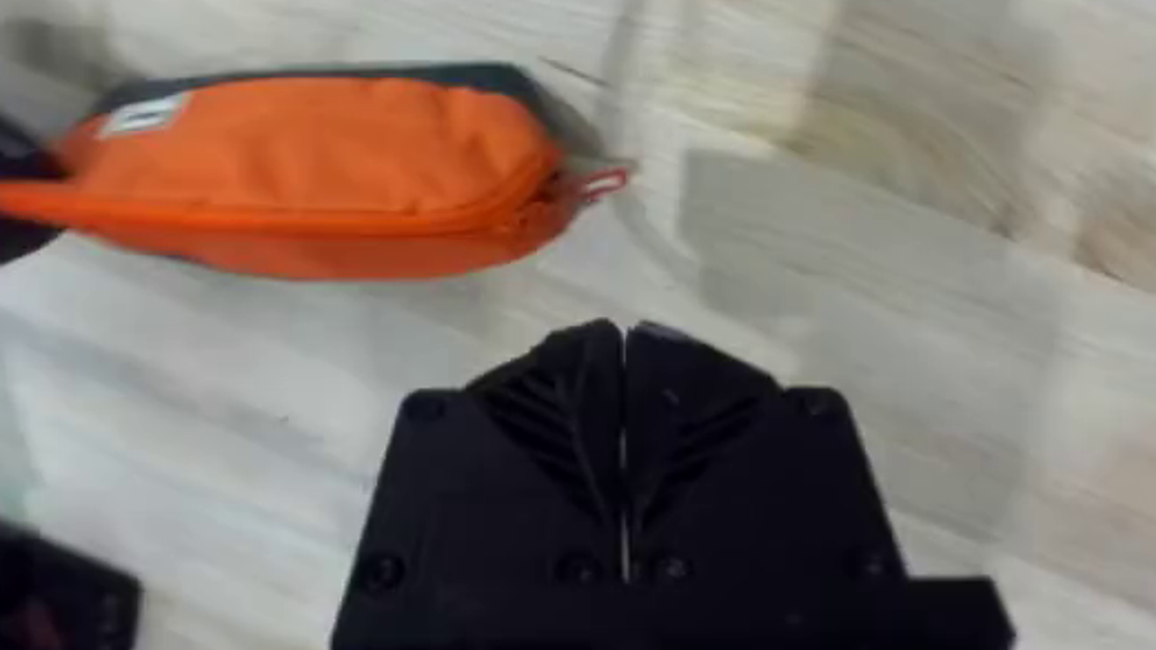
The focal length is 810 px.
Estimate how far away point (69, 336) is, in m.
0.43
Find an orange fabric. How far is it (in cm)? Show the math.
Pixel: (320, 178)
Opposite edges: (69, 178), (551, 178)
Span in the image = 551 - 69 = 482 px
Physical span ≈ 17.9 cm
Depth = focal length * physical span / span in the image = 810 * 17.9 / 482 = 30.1 cm
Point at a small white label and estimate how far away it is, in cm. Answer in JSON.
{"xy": [151, 114], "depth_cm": 32.3}
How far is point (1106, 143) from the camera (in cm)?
31.2
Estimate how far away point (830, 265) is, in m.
0.35
